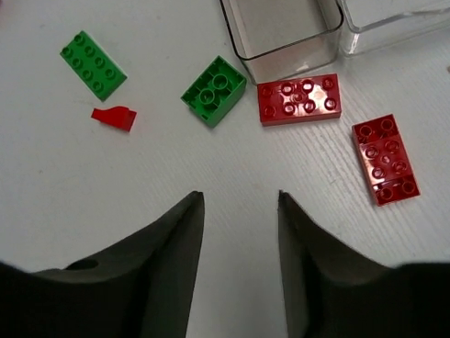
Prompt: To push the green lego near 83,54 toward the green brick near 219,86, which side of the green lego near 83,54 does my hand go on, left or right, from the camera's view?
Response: left

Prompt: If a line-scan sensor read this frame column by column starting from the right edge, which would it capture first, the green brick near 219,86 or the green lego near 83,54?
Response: the green brick

